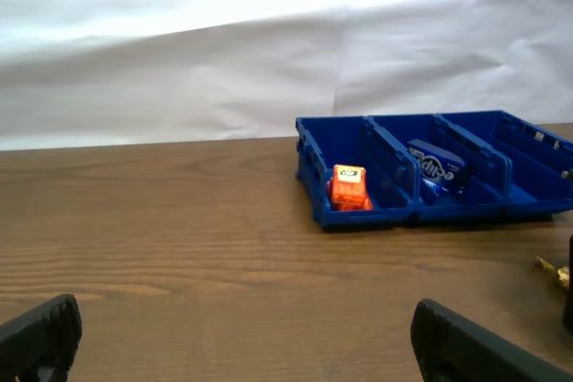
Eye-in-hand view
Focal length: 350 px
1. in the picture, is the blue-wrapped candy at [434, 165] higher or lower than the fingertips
Higher.
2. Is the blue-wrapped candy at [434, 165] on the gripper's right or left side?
Right.
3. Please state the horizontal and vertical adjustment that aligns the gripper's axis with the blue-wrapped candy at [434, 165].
Right: 8.7 in, down: 3.4 in.
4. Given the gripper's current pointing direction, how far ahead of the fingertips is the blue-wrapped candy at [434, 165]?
Roughly 13.3 in.
